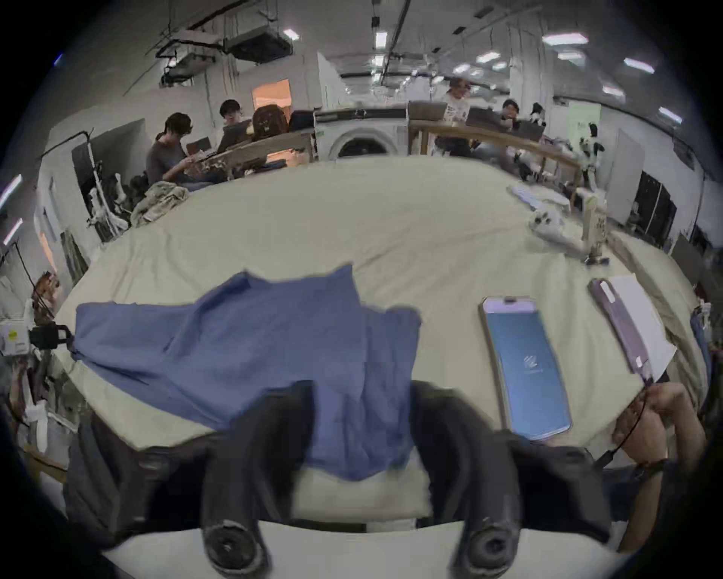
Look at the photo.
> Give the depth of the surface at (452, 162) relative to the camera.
785 millimeters
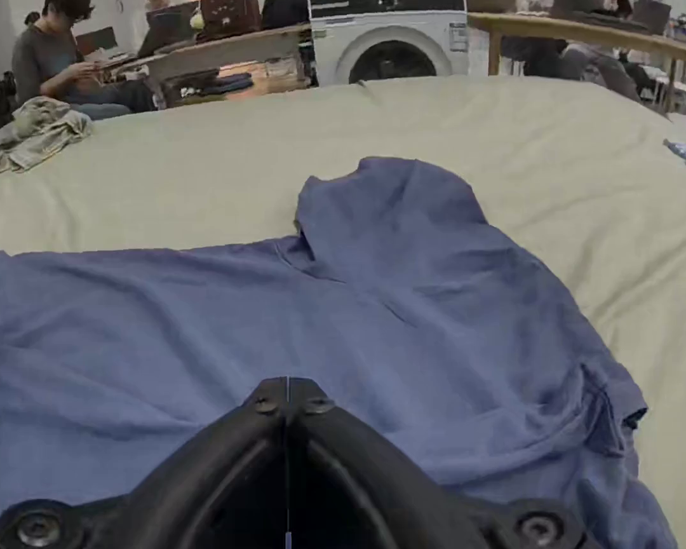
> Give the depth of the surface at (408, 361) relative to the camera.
217 millimeters
